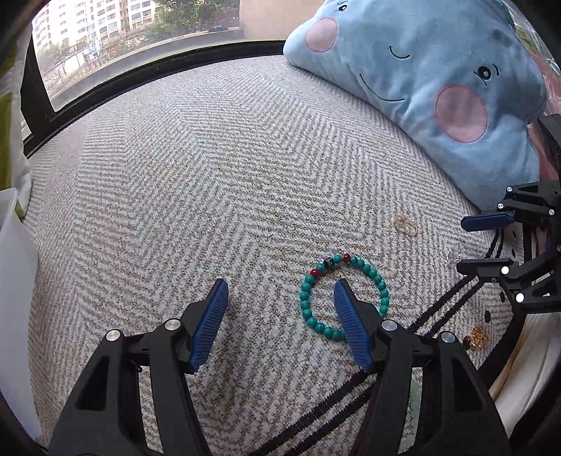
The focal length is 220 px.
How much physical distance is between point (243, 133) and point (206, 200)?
0.09 m

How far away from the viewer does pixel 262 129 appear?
21.5 centimetres

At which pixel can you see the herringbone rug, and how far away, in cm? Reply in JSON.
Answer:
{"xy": [196, 196], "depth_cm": 16.4}

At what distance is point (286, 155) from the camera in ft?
0.64

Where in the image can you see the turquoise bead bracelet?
(312,322)

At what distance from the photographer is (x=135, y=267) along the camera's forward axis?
129mm

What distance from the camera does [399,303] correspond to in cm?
13.2

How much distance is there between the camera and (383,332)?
7.0 centimetres

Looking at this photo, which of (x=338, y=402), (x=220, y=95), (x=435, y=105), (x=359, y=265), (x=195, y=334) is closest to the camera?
(x=195, y=334)

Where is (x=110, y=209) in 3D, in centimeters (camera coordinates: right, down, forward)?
(-15.2, -1.7, 15.0)

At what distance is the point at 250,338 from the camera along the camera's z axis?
116mm

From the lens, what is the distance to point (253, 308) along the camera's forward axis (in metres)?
0.12

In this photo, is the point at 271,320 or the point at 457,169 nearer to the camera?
the point at 271,320

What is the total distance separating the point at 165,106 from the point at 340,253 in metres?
0.29

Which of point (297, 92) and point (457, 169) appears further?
point (297, 92)

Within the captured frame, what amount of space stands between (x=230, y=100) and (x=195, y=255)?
0.22 meters

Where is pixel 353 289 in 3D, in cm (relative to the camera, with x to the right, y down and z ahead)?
(5.0, 4.2, 13.6)

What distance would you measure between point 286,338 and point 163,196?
0.14m

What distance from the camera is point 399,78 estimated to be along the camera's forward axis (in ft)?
0.64
